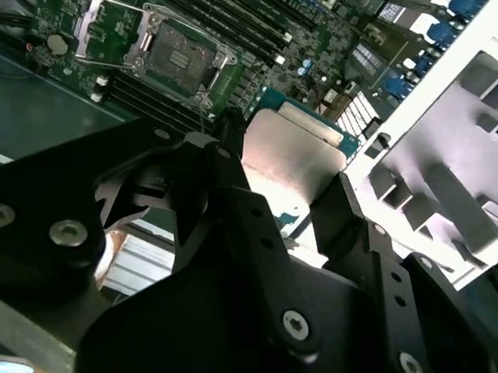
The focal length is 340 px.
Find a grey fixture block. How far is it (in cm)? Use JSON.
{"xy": [486, 241], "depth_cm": 30.7}
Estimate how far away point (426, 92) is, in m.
0.211
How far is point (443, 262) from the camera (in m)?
0.515
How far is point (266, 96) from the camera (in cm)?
13.8
